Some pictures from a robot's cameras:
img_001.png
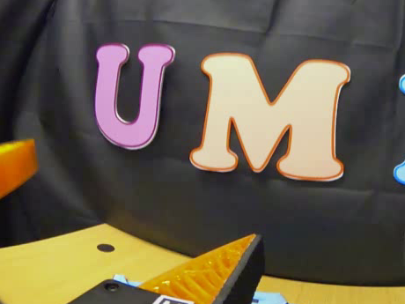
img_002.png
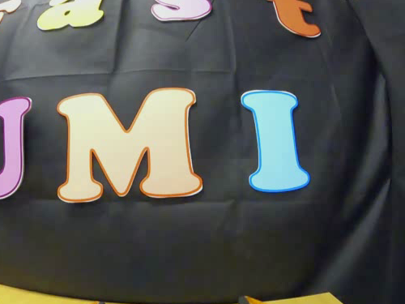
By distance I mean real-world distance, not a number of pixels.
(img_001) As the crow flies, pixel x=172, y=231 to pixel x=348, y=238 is 46.6 centimeters.
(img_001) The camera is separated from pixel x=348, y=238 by 57.3 centimeters.
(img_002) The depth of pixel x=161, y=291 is 56.4 centimeters.
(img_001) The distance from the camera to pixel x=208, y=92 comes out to 65.8 centimeters.
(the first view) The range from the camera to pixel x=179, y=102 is 68.4 centimeters.
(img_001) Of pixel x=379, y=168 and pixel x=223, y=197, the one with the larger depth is pixel x=223, y=197.
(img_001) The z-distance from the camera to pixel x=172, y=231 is 76.9 centimeters.
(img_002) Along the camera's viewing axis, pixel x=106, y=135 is 59.1 centimeters out.
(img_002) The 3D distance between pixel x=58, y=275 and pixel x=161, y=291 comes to 28.5 centimeters.
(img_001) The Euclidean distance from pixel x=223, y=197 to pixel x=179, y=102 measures 27.3 centimeters.
